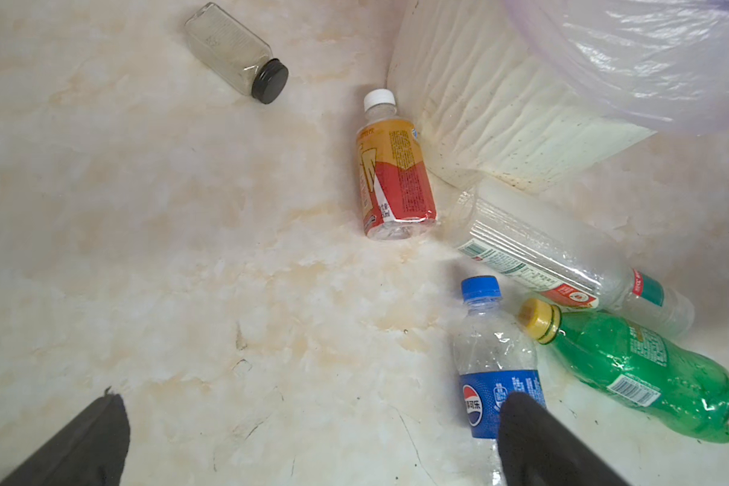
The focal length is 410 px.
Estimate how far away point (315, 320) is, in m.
0.347
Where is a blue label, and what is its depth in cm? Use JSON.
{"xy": [485, 389], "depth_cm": 29.5}
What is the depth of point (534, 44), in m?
0.216
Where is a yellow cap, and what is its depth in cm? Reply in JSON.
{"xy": [537, 313], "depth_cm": 32.2}
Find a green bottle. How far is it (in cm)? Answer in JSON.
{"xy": [666, 381], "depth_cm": 29.7}
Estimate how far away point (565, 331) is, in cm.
32.2
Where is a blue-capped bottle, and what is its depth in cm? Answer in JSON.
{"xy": [493, 351], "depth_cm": 30.2}
